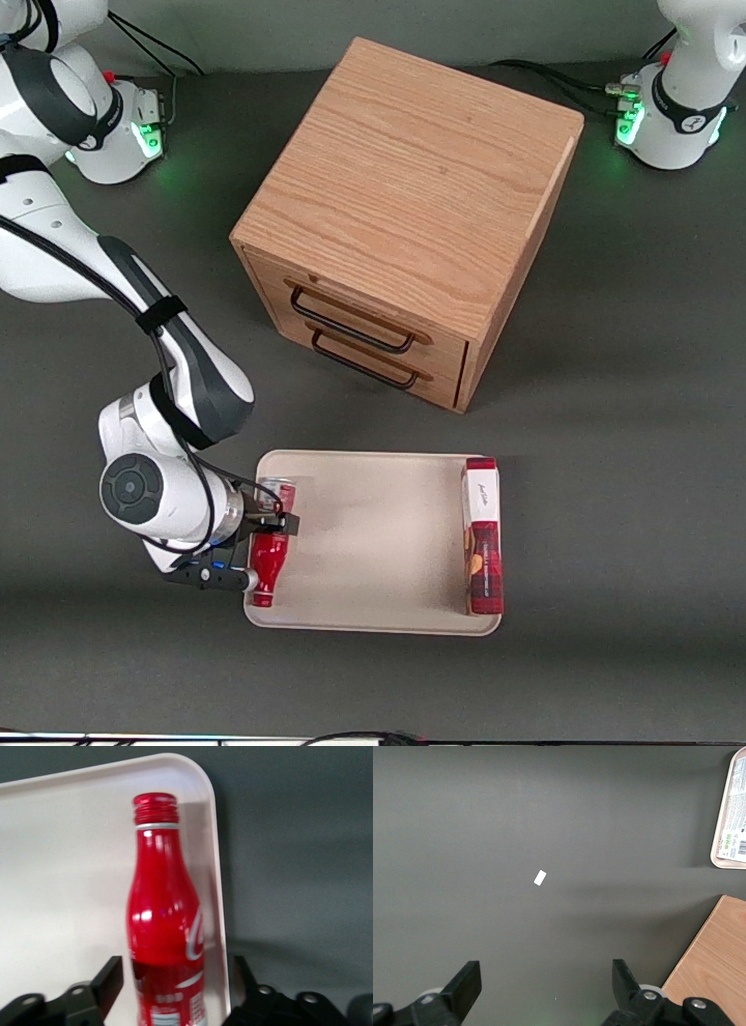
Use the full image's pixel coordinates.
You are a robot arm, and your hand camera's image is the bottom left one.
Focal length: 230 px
- offset from gripper axis to the bottle at (165, 933): 0.004 m to the left, then 0.029 m up
